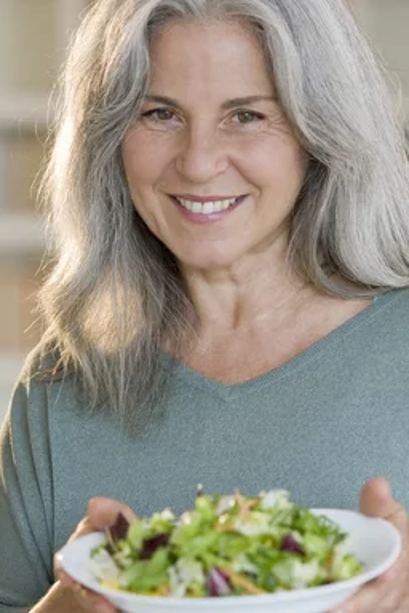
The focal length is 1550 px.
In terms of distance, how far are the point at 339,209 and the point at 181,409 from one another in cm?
30

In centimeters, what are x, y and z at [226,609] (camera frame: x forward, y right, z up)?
(129, 2, -25)

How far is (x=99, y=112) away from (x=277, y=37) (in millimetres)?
232

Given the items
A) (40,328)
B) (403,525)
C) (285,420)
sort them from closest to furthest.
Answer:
1. (403,525)
2. (285,420)
3. (40,328)

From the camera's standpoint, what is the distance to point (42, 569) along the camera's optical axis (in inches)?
72.2

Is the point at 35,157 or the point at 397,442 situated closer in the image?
the point at 397,442

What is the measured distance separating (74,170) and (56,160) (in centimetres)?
7

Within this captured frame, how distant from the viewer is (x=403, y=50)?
17.0ft

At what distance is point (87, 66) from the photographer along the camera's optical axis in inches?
71.8

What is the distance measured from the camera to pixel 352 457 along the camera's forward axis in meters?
1.70

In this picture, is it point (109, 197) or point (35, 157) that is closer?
point (109, 197)

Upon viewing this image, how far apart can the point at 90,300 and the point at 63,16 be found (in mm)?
3263

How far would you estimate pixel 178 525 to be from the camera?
56.5 inches

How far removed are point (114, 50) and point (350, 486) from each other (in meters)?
0.55

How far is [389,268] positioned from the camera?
5.95ft

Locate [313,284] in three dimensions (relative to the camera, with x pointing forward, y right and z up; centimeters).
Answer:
(183, 13, 3)

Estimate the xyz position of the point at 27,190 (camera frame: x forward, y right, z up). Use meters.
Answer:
(5.09, -0.58, 0.38)

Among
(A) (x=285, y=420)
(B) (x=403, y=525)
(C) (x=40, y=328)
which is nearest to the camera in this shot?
(B) (x=403, y=525)

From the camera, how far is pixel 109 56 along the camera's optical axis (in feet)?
5.77

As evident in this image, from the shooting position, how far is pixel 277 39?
167 cm

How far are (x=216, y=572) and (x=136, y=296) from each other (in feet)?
2.00

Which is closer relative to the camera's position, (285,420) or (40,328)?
(285,420)

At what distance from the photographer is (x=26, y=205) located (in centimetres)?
512
